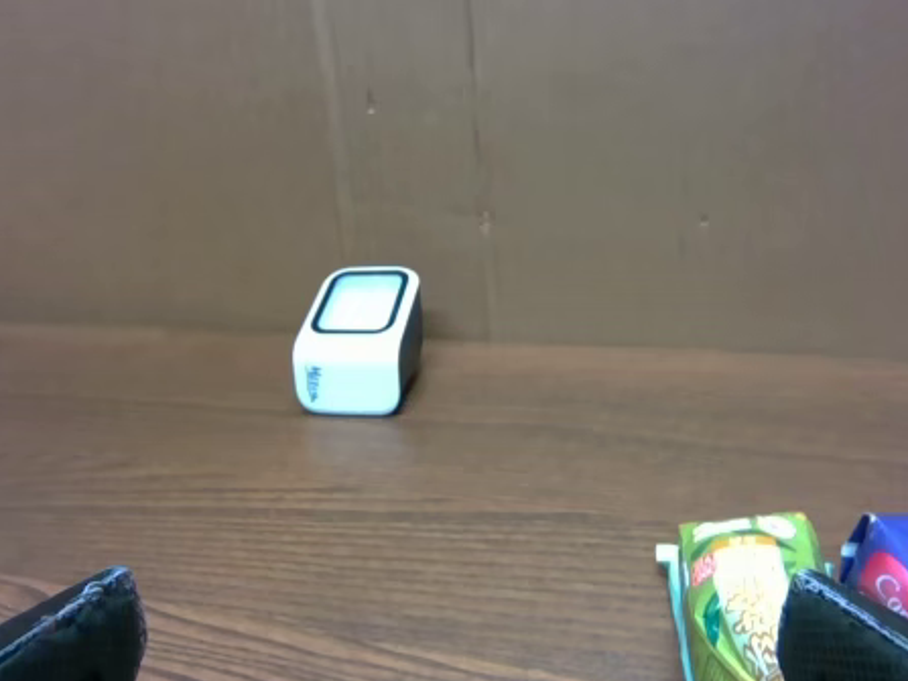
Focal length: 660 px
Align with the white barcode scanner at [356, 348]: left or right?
Left.
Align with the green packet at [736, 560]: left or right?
Right.
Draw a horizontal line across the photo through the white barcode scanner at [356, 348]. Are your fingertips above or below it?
Below.
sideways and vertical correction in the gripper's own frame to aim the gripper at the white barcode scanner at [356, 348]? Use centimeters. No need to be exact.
8 cm left, then 14 cm down.
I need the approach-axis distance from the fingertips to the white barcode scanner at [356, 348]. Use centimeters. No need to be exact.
41 cm.
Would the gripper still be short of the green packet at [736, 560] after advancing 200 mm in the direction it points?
Nope.
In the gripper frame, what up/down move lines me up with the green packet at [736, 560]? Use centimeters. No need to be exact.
11 cm down.
